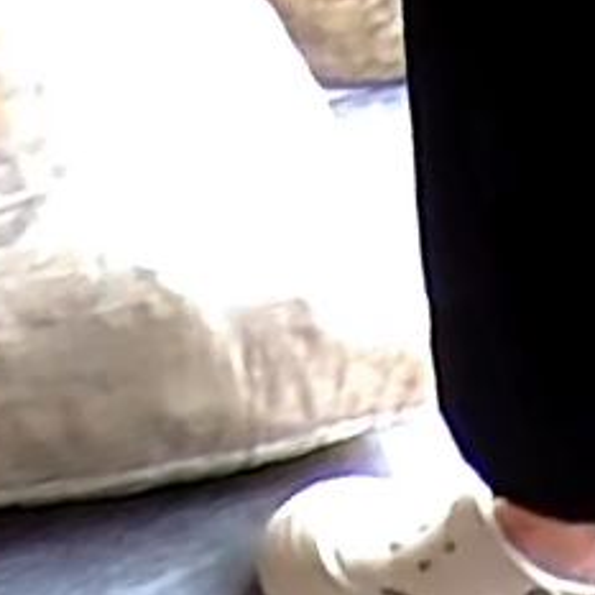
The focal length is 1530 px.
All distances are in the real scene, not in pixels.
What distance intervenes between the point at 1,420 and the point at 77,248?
0.126 metres

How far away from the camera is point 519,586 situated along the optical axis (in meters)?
0.896

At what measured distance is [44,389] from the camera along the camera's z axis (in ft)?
3.140

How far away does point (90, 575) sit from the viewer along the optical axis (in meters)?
0.993

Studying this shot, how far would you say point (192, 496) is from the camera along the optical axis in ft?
3.420

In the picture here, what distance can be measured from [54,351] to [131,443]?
0.081 metres

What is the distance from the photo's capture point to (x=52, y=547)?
1012 mm

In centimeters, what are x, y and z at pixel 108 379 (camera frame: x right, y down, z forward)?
(-11.9, 5.1, 96.2)

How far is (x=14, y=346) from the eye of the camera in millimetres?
946

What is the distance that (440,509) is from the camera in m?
0.922

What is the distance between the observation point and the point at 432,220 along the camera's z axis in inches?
28.58

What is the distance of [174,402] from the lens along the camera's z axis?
975 millimetres

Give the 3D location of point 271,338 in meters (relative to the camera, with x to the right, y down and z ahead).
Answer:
(-0.016, 0.026, 0.972)

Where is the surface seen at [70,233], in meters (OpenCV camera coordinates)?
(-0.151, -0.043, 1.018)
